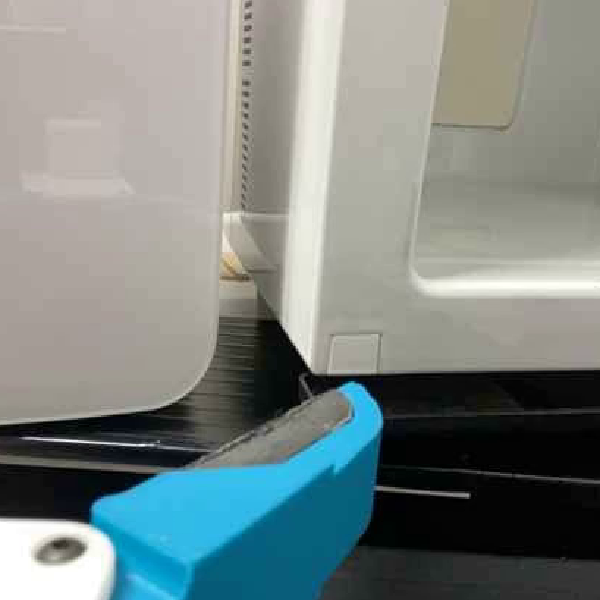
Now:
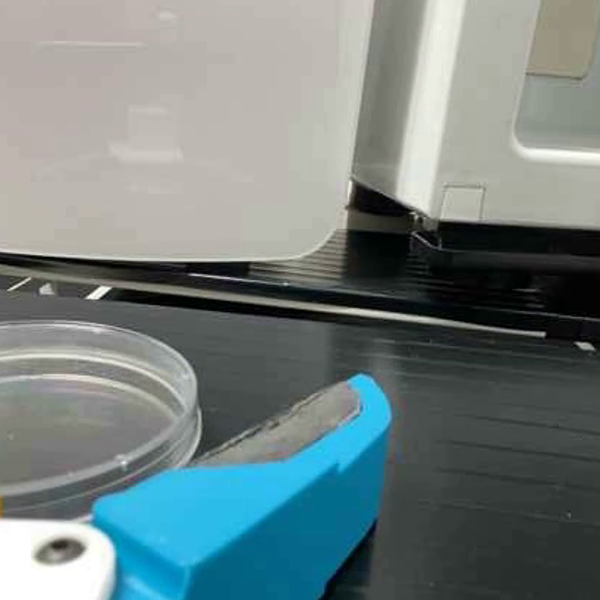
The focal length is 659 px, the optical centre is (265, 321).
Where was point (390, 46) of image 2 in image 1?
[264, 145]
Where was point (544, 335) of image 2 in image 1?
[469, 496]
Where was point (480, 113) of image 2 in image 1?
[365, 247]
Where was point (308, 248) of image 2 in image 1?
[176, 401]
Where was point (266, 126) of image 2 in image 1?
[103, 265]
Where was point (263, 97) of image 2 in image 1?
[95, 231]
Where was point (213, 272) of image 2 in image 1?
[59, 434]
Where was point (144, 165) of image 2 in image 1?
out of view
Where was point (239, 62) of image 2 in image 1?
[59, 190]
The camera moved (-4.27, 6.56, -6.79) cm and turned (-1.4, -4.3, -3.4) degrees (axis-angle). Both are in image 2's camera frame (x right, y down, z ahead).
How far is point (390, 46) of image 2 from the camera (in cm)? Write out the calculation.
Same point in image 1: (264, 145)
Lens distortion: small
Corrected for the turn = (264, 145) rotated by (1.4, 4.3, 3.4) degrees = (325, 129)
Disparity in y = 129 - 46 = 83 px
Pixels from centre = 129 - 321 = -192 px
Depth = (focal length · move down - pixels from centre · move ahead) / disparity = (659 · 6.56 - (-192) · (-6.79)) / 83 = (4323.04 - 1303.68) / 83 = 3019.36 / 83 = 36.4 cm
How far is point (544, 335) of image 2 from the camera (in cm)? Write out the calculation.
Same point in image 1: (469, 496)
Lens distortion: small
Corrected for the turn = (469, 496) rotated by (1.4, 4.3, 3.4) degrees = (512, 497)
Disparity in y = 497 - 335 = 162 px
Pixels from centre = 497 - 321 = 176 px
Depth = (focal length · move down - pixels from centre · move ahead) / disparity = (659 · 6.56 - 176 · (-6.79)) / 162 = (4323.04 - (-1195.04)) / 162 = 5518.08 / 162 = 34.1 cm
